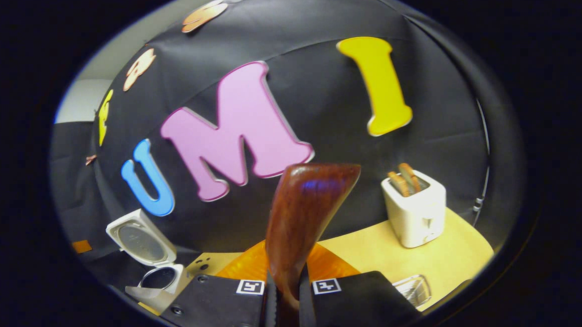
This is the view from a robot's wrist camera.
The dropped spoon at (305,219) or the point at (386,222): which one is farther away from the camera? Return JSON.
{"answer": "point at (386,222)"}
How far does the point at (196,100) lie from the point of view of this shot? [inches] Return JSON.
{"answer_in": 12.8}
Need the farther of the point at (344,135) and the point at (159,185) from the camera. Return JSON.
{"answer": "point at (159,185)"}
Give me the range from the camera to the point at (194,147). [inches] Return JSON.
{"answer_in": 14.1}
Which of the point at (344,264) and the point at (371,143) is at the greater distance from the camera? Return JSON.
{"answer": "point at (371,143)"}
